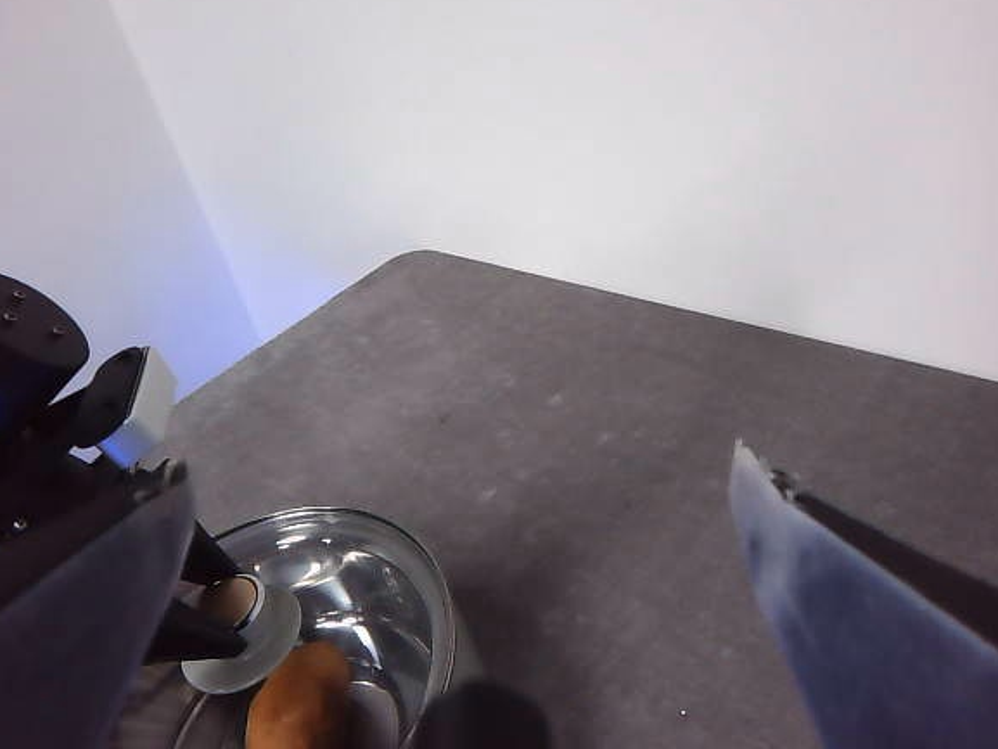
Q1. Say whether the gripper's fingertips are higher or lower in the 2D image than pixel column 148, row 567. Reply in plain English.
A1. In the 2D image, the gripper's fingertips appear higher than pixel column 148, row 567.

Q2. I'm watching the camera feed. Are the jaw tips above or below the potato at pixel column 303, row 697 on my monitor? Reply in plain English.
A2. The jaw tips appear above the potato at pixel column 303, row 697 in the 2D image.

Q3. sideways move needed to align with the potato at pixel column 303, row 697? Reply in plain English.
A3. The lateral shift required before the jaws line up with the potato at pixel column 303, row 697 is 10.0 cm to the left.

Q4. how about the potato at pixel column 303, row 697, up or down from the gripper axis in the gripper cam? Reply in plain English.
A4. To face the potato at pixel column 303, row 697 head-on, the arm should shift in its camera frame down.

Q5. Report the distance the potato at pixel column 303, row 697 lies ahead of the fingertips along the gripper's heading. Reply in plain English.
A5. Along the tool axis, the potato at pixel column 303, row 697 sits beyond the tool tip by 25.0 cm.

